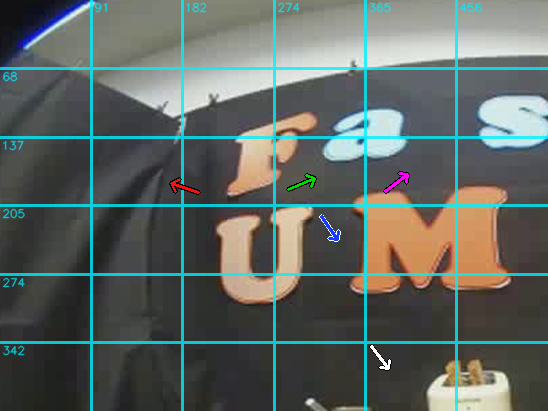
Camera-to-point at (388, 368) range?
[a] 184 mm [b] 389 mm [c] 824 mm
c
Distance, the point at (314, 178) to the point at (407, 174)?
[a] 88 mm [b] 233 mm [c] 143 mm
b
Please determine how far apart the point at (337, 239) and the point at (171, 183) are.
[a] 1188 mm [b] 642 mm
b
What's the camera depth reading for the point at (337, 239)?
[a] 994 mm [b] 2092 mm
a
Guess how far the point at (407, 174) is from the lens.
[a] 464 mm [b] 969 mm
b
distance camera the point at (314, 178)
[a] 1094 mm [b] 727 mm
a
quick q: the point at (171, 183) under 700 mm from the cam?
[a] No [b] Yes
a
